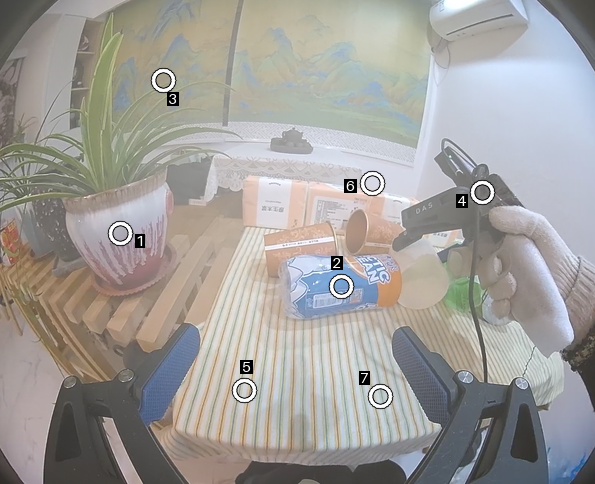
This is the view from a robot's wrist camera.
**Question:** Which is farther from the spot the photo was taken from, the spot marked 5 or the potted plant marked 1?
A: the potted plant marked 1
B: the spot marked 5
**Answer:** A

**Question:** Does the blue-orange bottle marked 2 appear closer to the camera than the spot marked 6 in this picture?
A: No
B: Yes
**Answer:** B

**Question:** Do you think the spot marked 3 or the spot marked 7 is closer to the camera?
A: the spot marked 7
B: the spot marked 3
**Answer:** A

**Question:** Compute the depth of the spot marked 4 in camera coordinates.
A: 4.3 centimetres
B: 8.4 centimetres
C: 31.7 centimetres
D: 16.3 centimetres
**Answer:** D

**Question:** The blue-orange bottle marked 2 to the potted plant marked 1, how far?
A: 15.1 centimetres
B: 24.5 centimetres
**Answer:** B

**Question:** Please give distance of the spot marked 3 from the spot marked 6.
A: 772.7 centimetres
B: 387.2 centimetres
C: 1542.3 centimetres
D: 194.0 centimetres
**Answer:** D

